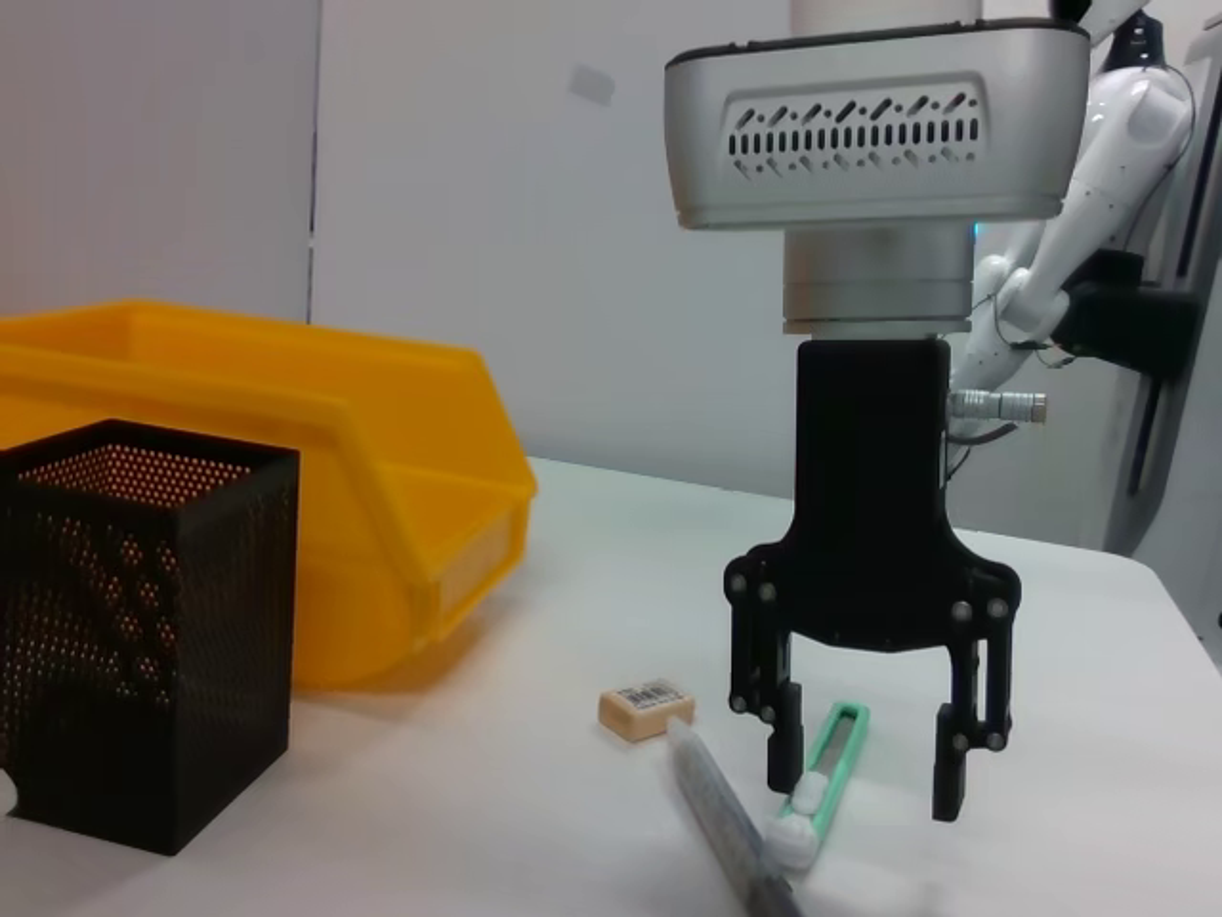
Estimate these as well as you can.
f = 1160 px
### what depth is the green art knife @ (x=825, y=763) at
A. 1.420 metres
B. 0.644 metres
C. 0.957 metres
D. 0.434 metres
D

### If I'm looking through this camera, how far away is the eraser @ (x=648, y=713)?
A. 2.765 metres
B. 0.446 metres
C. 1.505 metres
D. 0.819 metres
B

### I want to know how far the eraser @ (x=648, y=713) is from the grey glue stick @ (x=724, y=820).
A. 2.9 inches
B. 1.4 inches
A

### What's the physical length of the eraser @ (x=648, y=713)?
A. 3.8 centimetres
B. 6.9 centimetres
A

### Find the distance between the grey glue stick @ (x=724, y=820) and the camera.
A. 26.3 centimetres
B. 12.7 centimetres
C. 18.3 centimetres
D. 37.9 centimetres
D

